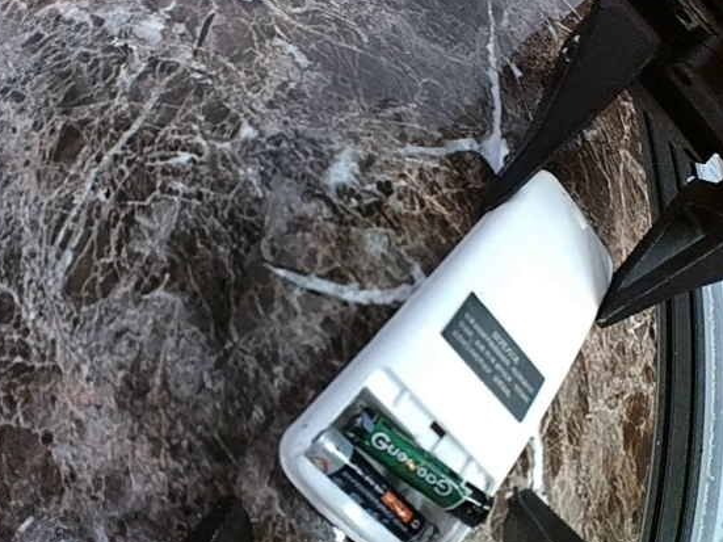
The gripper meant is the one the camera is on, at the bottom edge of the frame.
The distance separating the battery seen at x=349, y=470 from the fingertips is 1.3 centimeters.
